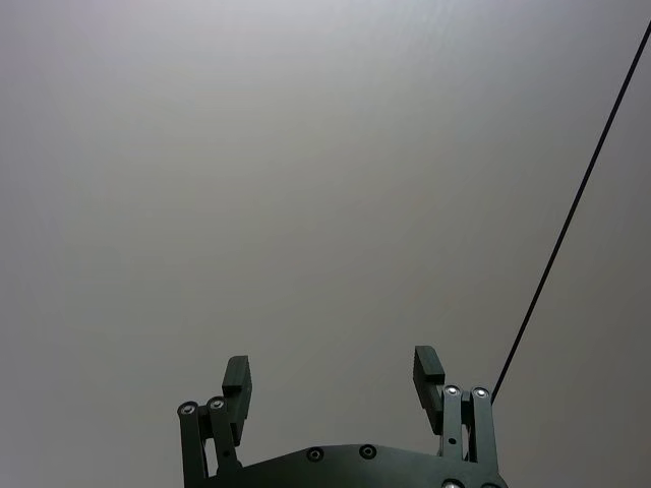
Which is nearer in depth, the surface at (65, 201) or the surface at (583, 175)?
the surface at (583, 175)
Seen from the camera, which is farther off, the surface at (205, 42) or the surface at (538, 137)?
the surface at (205, 42)
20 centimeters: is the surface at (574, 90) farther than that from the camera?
yes
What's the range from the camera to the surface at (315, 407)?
43.3 centimeters
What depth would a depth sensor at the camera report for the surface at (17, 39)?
49.7 centimeters
